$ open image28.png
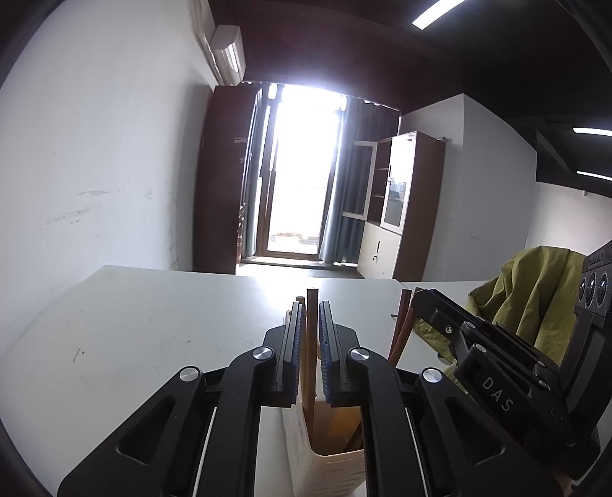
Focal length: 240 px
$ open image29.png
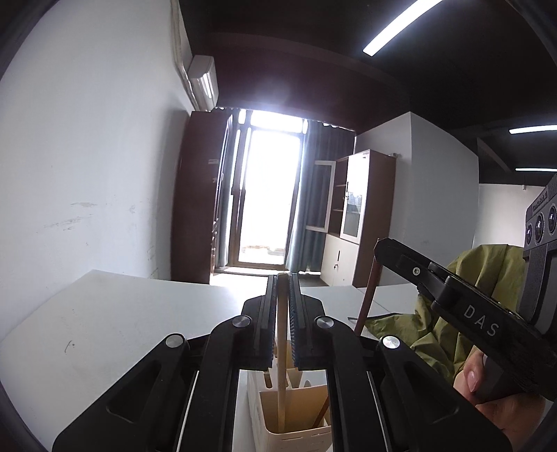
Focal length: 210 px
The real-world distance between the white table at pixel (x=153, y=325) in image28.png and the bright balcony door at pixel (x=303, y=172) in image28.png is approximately 3.02 m.
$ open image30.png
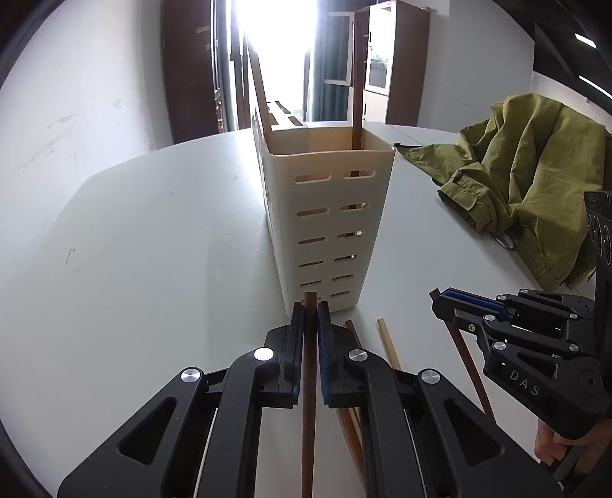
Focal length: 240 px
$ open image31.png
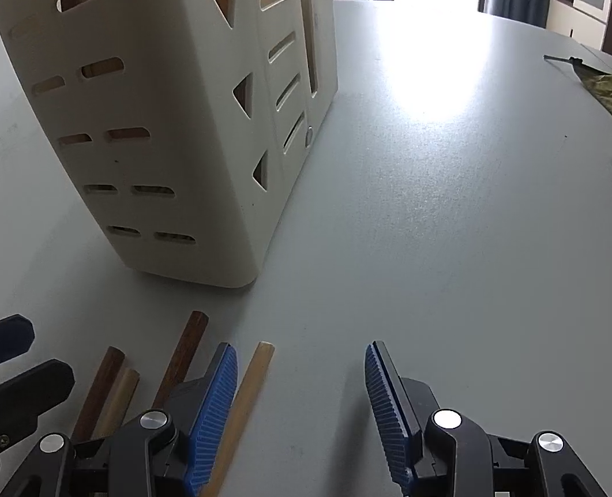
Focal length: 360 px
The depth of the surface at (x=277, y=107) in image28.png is 2.81 m.
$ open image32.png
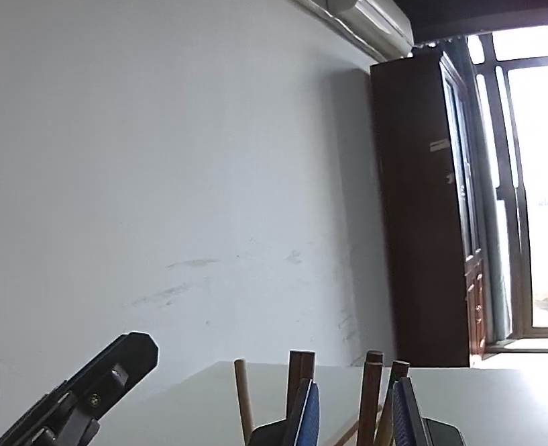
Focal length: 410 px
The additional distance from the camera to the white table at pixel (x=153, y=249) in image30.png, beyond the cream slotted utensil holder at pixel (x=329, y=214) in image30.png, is 0.15 m.
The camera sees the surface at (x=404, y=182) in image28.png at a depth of 2.20 m.
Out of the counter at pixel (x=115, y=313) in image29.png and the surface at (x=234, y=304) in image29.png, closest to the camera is the counter at pixel (x=115, y=313) in image29.png.
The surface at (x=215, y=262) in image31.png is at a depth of 0.14 m.
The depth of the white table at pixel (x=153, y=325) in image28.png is 0.43 m.
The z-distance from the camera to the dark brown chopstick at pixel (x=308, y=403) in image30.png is 0.11 m.
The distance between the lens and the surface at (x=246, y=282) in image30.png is 0.26 m.
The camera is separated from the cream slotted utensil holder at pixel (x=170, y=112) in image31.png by 0.09 m.
